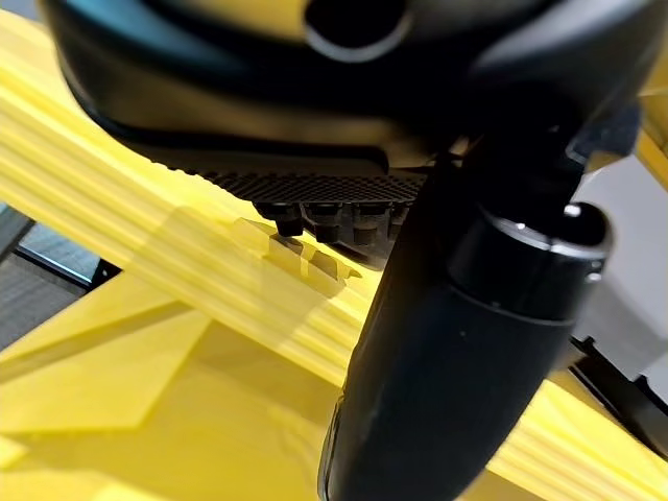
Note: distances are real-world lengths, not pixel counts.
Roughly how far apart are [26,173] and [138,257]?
1.93 inches

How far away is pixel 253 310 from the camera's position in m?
0.12

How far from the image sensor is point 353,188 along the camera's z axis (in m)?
0.07

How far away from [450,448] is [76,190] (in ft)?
0.47

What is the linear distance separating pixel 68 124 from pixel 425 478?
0.512ft

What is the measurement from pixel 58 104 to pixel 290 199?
10.1cm

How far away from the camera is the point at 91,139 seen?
113 mm

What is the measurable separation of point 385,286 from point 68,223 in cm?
12.3

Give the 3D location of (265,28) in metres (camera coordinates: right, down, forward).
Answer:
(-0.010, -0.029, 0.039)

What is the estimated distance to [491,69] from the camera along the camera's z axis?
0.136 ft

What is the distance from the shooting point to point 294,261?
131 millimetres

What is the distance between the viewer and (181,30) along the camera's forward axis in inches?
1.60

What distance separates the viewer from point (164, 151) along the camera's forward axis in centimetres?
6.1

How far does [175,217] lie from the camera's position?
4.54 inches

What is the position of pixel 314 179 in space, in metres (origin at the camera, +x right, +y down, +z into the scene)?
(-0.007, -0.018, 0.070)

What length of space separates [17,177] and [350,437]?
0.15 m

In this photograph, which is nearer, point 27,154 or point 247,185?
point 247,185

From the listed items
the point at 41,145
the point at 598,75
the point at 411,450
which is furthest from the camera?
the point at 41,145

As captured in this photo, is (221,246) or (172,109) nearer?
(172,109)

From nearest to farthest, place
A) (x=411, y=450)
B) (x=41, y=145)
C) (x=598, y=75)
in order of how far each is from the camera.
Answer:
(x=598, y=75) → (x=411, y=450) → (x=41, y=145)

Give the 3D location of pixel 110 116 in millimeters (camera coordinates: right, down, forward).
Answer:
(-41, -25, 55)

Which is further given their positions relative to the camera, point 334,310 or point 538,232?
point 334,310

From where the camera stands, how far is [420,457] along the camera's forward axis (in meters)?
0.06
